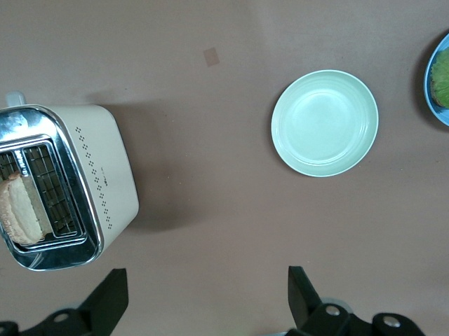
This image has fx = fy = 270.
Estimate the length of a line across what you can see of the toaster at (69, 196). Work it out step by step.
Real size ~ 25.0 cm
Opposite edges: (69, 106), (69, 267)
Apparent size = 267 - 106 = 161 px
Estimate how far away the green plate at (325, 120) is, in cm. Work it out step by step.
Real size ~ 19.9 cm
Opposite edges: (324, 70), (324, 176)
Apparent size = 176 - 70 = 106 px
Distance = focal length * real size / apparent size = 270 * 19.9 / 106 = 50.7 cm
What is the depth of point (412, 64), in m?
0.496
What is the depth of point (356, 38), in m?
0.491
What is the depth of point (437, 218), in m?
0.564
